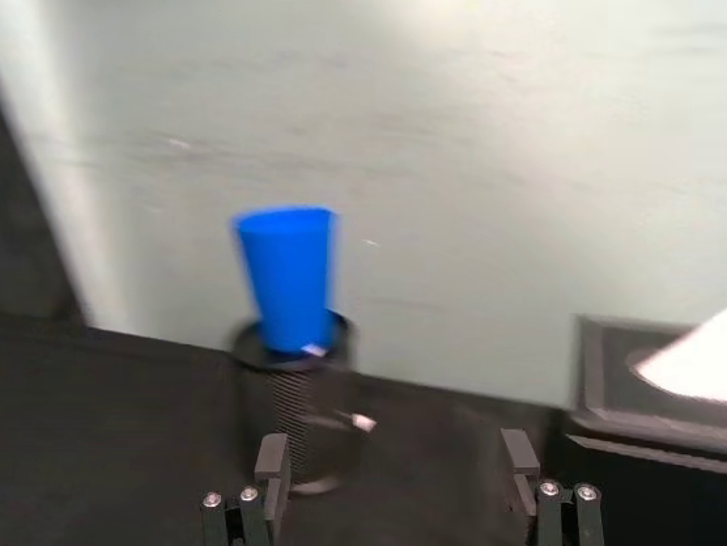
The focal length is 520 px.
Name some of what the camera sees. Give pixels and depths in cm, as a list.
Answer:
- blue cup (285, 279): 30.1 cm

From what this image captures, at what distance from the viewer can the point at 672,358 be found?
0.288 metres

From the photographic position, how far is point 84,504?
13.23 inches

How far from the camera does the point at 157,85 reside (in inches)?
31.12

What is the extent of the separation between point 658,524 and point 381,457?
0.579 ft

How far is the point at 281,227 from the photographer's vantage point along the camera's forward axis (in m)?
0.336

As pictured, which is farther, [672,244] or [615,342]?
[672,244]

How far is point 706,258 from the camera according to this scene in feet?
1.869

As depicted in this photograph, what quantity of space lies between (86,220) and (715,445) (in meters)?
1.022

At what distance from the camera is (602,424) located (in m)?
0.244

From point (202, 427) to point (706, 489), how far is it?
1.113 feet

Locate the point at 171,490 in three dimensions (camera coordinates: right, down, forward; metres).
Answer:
(-0.131, 0.149, 0.346)

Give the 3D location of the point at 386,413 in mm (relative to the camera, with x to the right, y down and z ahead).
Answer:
(18, 113, 414)

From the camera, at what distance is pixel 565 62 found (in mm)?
559

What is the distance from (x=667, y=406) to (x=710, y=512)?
49 millimetres

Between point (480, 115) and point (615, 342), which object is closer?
point (615, 342)

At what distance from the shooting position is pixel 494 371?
72.5cm

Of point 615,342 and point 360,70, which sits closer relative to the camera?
point 615,342
